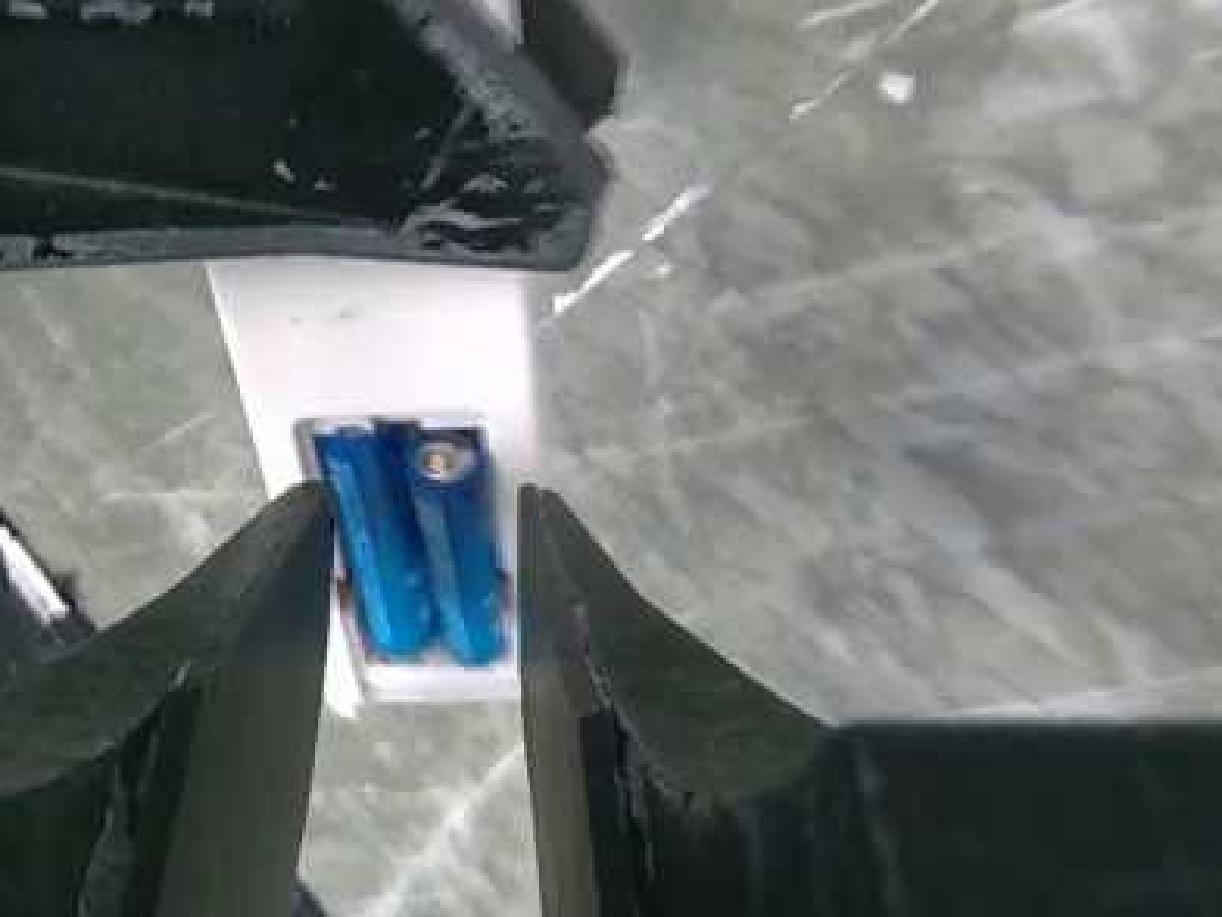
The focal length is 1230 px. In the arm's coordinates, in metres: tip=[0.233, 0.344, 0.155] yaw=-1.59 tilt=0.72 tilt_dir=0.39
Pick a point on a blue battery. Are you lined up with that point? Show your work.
Blue battery: at (450, 478)
Going straight down, the gripper lands at: (424, 509)
Gap right in the picture ~ 0.004 m
Gap up in the picture ~ 0.005 m
Picture right, in the arm's axes = (cos(yaw), sin(yaw)) = (cos(-1.59), sin(-1.59)) = (-0.019, -1.000)
Picture up, in the arm's axes = (-sin(yaw), cos(yaw)) = (1.000, -0.019)
Move = gap right * picture right + gap up * picture up = 0.004 * (-0.019, -1.000) + 0.005 * (1.000, -0.019) = (0.005, -0.004) m
New position = tip + move = (0.233, 0.344) + (0.005, -0.004) = (0.238, 0.340) m
Length of the move = sqrt(0.005**2 + (-0.004)**2) = 0.006 m
Lined up (within 0.02 m)? 0.006 < 0.02, so yes
